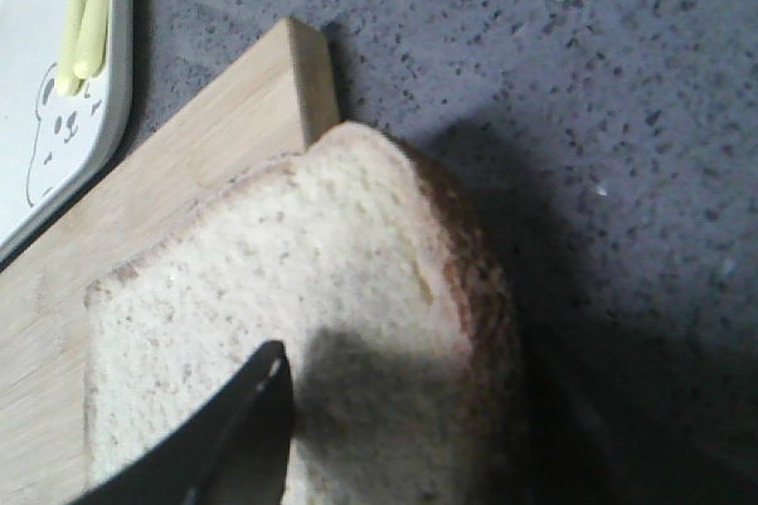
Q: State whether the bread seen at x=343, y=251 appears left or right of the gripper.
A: left
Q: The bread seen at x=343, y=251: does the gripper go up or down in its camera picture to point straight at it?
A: up
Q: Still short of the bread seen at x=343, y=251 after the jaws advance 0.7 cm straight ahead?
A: yes
